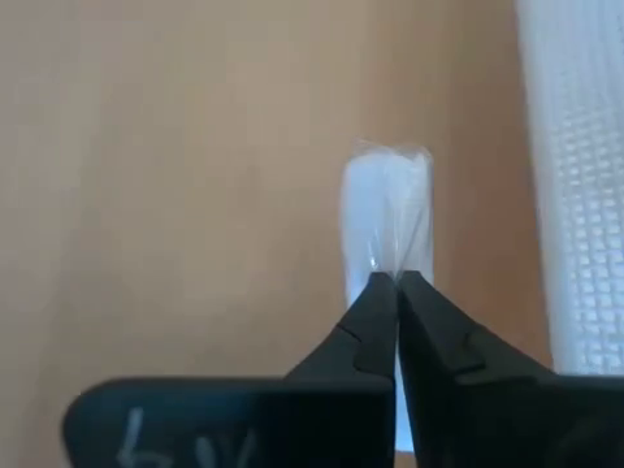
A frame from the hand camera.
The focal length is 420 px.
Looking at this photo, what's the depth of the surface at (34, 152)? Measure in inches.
Approx. 4.9 inches.

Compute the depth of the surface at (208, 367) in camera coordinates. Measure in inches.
Approx. 5.2 inches.

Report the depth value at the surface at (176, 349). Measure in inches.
Approx. 5.1 inches.

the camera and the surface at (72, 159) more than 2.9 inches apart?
Yes.

